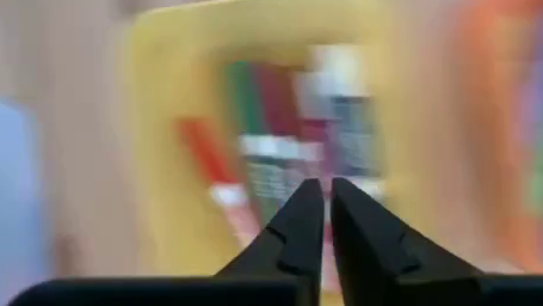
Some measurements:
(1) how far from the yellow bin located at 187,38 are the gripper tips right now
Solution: It measures 0.147 meters.
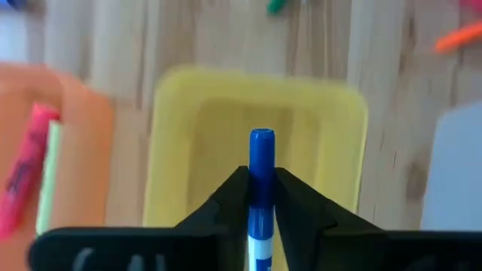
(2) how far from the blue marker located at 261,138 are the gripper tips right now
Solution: It measures 0.024 meters.
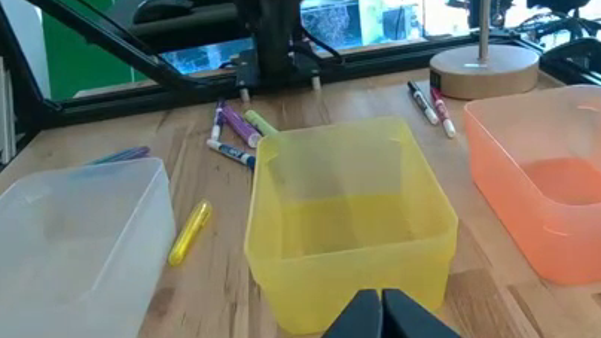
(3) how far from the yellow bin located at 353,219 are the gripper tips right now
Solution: It measures 0.306 meters.
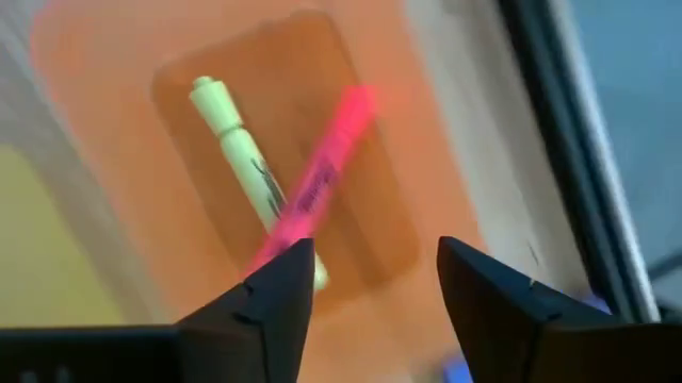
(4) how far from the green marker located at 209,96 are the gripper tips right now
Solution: It measures 0.115 meters.
